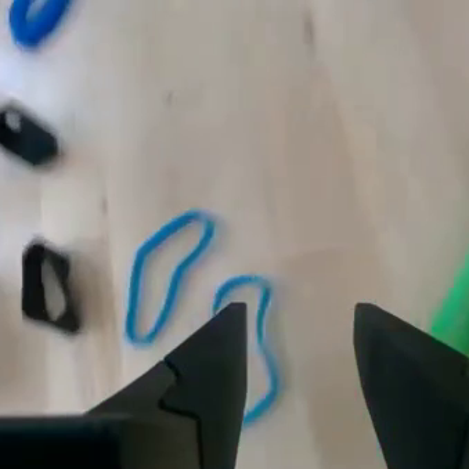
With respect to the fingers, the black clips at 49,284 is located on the left.
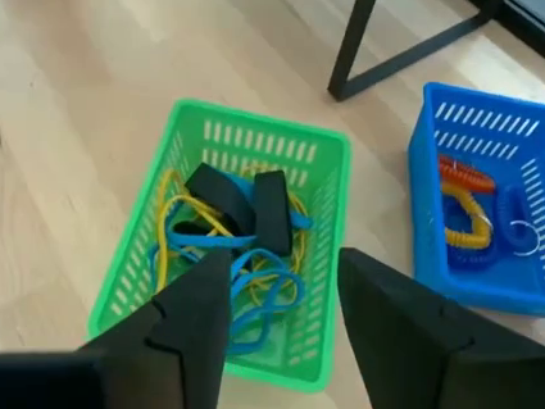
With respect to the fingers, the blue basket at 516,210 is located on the right.
